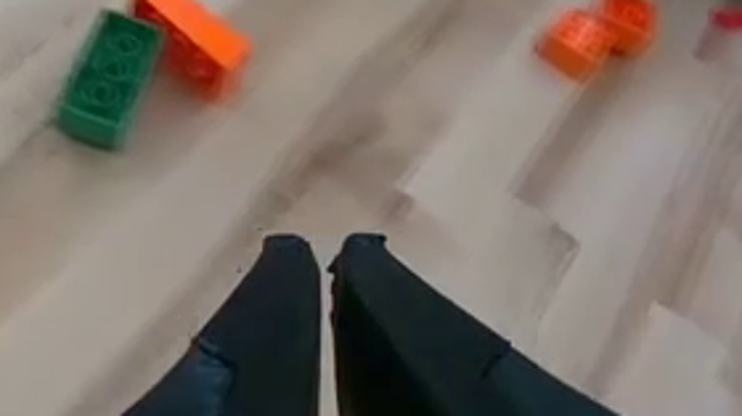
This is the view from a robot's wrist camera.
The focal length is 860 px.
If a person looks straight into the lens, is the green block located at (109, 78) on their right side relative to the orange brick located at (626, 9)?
Yes.
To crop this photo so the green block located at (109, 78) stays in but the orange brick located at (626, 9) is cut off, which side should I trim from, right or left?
Right.
